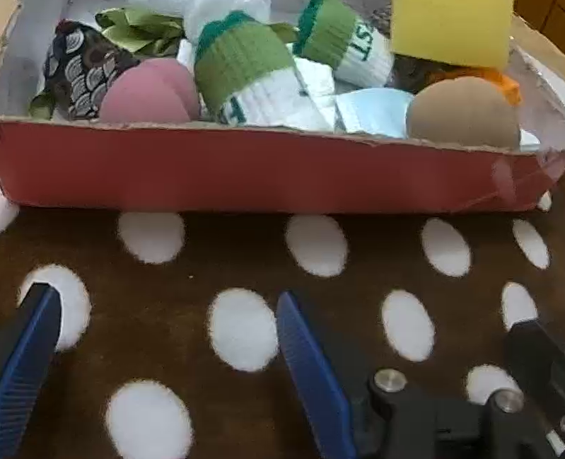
<question>From where this photo was taken, how far away is the tan puff at (x=464, y=119)? In millimetres, please.</question>
<answer>Approx. 164 mm</answer>
<question>The red cardboard box at (x=255, y=176) is how far from the camera? In millimetres, please.</question>
<answer>Approx. 148 mm</answer>
<question>At what distance from the camera does the pink puff at (x=149, y=102) appear? In millimetres, please.</question>
<answer>Approx. 142 mm</answer>
<question>depth of the patterned pouch at (x=82, y=66)
In millimetres, please.</question>
<answer>Approx. 148 mm</answer>
<question>Which sits further from the lens, the yellow sponge at (x=450, y=17) or the point at (x=20, y=204)?</question>
<answer>The yellow sponge at (x=450, y=17)</answer>
<question>Work out how far the red cardboard box at (x=255, y=176) is from the patterned pouch at (x=82, y=66). In millimetres, please.</question>
<answer>Approx. 82 mm</answer>
<question>How far away from the viewer does the point at (x=151, y=67) sit? In millimetres, please.</question>
<answer>Approx. 149 mm</answer>
